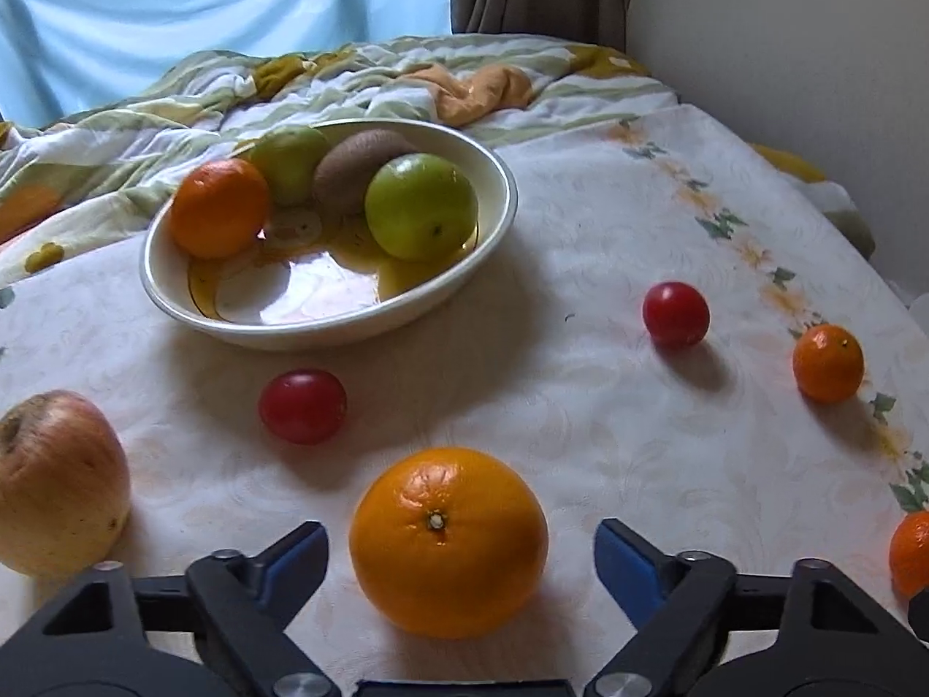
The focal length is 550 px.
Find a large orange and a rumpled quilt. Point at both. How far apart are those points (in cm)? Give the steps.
Large orange: pixel (449, 543), depth ~ 13.1 cm
Rumpled quilt: pixel (98, 138), depth ~ 66.1 cm
Gap across the image ~ 75.4 cm
Depth gap = 66.1 - 13.1 = 53.0 cm
Distance = sqrt(gap across the image**2 + depth gap**2) = sqrt(75.4**2 + 53.0**2) = 92.2 cm
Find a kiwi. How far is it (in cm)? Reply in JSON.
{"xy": [354, 167], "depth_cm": 25.7}
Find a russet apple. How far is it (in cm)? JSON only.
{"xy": [47, 485], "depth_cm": 13.7}
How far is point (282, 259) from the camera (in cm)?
26.7
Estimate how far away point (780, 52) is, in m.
0.68
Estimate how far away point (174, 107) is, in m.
0.78
